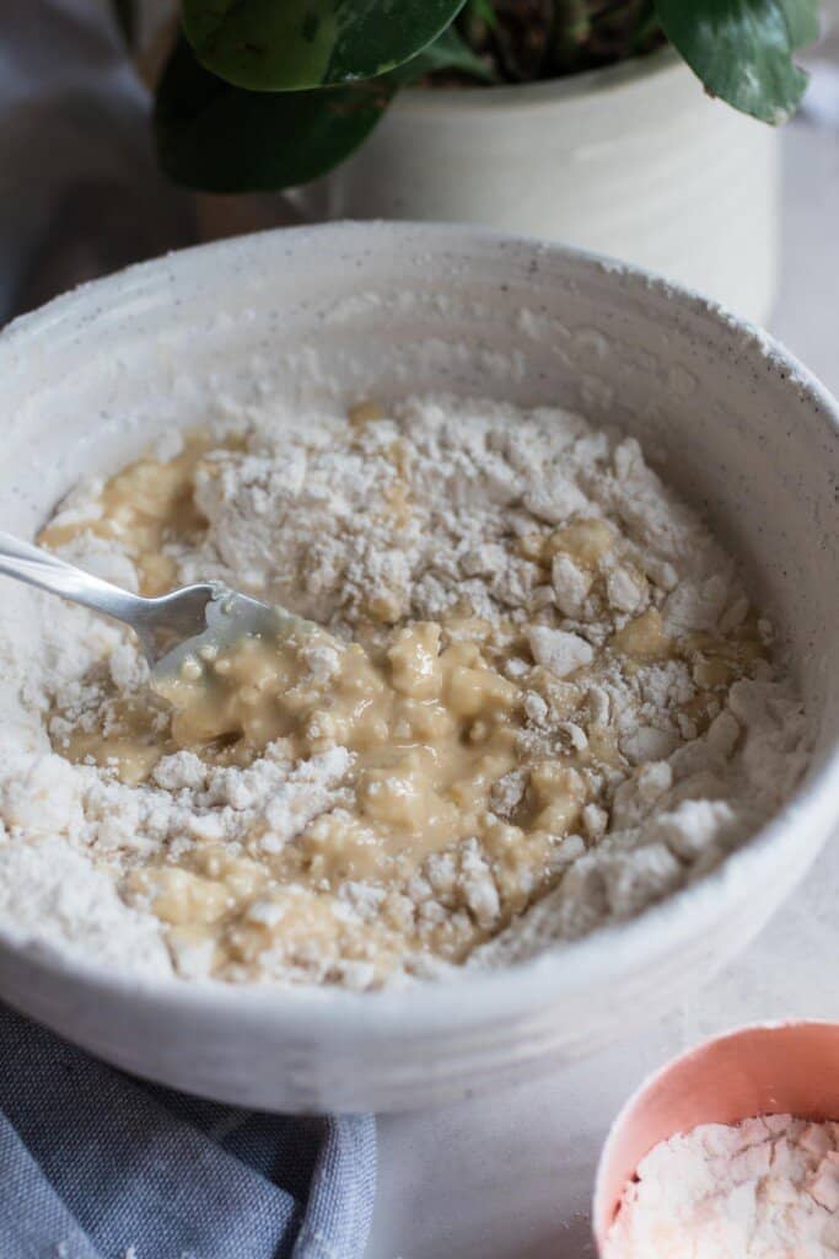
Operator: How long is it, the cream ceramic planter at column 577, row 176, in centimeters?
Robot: 16.5 centimeters.
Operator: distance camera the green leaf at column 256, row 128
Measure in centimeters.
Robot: 62.8 centimeters.
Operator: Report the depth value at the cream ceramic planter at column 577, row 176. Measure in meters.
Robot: 0.633 meters.
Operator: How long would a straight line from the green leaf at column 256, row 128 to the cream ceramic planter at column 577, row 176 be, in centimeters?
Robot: 9.5 centimeters.
